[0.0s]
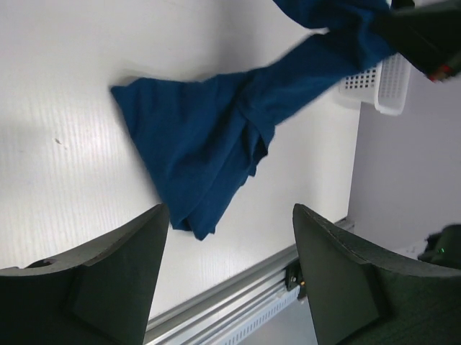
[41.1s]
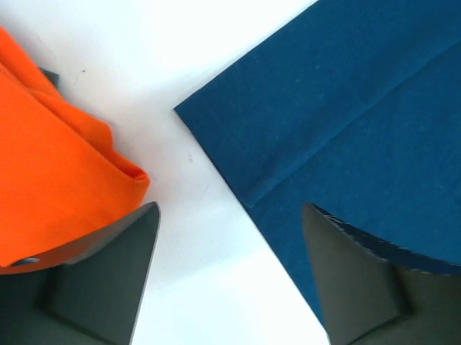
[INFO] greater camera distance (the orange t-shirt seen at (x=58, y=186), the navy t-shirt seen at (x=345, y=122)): navy t-shirt
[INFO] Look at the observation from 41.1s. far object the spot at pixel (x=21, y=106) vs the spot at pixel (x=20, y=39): spot at pixel (x=20, y=39)
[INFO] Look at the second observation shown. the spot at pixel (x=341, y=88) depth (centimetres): 21.1
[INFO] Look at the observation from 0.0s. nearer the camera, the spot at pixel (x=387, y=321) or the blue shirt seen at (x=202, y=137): spot at pixel (x=387, y=321)
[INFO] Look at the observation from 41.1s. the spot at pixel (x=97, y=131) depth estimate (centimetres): 20.3
